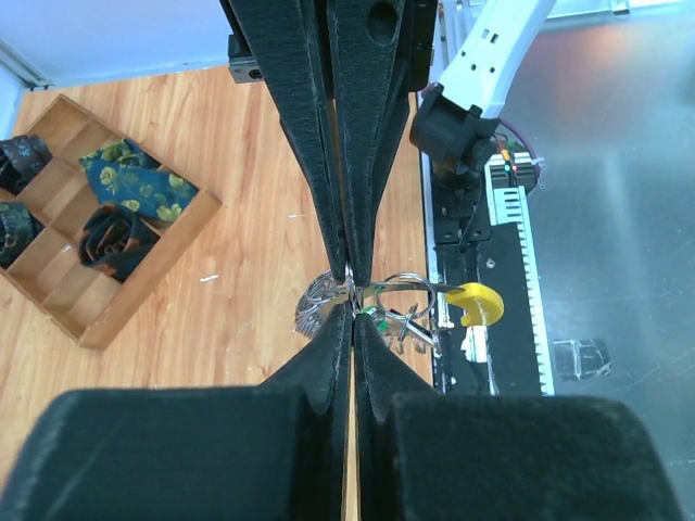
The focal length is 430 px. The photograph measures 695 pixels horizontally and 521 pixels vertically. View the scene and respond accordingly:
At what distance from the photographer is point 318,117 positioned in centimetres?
11.9

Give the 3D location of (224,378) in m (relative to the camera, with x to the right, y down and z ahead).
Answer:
(-0.164, 0.144, 0.535)

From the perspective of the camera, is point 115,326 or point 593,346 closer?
point 593,346

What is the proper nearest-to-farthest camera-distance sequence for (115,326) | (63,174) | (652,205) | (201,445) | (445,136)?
(201,445), (445,136), (652,205), (115,326), (63,174)

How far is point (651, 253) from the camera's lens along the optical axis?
49.9cm

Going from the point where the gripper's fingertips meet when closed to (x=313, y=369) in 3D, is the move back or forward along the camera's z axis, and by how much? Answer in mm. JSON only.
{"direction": "back", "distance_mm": 61}

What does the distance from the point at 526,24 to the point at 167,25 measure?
0.600 metres

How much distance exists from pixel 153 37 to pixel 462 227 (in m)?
0.623

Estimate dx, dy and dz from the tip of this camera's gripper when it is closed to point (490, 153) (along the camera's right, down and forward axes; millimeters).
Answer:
(149, -140, 313)

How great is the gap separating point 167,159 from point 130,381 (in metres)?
0.338

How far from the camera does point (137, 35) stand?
720 millimetres

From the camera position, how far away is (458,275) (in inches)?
20.87

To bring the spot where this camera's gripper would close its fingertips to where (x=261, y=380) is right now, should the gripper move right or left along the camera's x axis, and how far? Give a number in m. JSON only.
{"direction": "left", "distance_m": 0.115}

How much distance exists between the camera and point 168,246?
574 millimetres

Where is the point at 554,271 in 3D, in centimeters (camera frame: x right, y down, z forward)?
(24.2, 0.9, 51.1)

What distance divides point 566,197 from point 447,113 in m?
0.213

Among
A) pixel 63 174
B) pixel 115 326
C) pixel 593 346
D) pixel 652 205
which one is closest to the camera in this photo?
pixel 593 346

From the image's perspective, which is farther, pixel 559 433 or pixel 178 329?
pixel 178 329

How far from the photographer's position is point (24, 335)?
0.601 m

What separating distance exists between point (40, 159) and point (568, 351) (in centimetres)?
77.2

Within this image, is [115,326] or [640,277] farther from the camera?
[115,326]

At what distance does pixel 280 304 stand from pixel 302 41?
0.466 metres

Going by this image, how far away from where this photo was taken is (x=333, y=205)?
13.2 cm

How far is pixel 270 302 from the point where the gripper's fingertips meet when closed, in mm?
424

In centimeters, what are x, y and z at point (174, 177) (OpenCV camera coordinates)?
(-25.6, -12.4, 60.1)

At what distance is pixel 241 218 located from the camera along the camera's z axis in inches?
23.87

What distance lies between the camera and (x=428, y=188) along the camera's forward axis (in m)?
0.573
